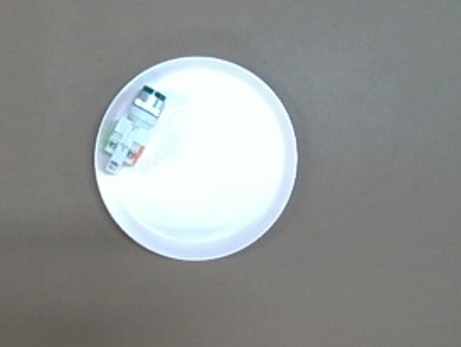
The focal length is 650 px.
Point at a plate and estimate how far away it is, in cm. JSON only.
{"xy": [209, 184], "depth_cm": 61.4}
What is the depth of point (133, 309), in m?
0.636
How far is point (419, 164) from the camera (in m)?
0.605
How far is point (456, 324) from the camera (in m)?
0.626
